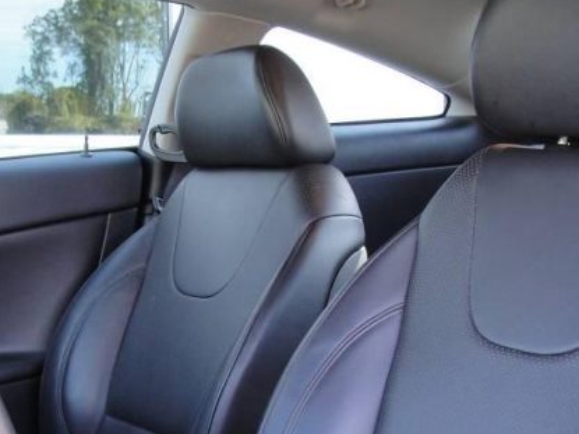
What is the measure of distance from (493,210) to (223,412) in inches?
25.6

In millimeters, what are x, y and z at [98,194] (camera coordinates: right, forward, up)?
(-465, 2507, 54)

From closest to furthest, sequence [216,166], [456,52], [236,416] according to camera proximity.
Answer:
[236,416], [216,166], [456,52]

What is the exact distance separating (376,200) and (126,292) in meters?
0.95

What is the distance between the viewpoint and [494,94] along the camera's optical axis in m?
1.45

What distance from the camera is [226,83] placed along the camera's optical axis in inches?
79.9

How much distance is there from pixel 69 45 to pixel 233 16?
415 mm

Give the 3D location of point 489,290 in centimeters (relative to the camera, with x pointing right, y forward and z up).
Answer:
(26, 134, -10)

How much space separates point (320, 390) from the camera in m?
1.39

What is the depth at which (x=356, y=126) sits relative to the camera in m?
2.91

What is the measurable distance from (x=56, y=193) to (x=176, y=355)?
642 mm

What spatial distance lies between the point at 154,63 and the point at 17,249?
0.61 meters

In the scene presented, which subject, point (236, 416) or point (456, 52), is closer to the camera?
point (236, 416)

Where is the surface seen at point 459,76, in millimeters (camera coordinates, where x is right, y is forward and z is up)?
(482, 3003, 398)

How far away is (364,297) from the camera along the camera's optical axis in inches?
56.3

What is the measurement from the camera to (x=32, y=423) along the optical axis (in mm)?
2305

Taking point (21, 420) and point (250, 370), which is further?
point (21, 420)

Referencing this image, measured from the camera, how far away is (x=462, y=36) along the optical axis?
2896 mm

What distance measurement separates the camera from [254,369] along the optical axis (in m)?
1.82

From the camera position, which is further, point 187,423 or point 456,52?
point 456,52

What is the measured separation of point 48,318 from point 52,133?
1.46 ft

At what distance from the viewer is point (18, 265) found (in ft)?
7.77

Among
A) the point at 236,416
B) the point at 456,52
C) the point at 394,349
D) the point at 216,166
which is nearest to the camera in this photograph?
the point at 394,349
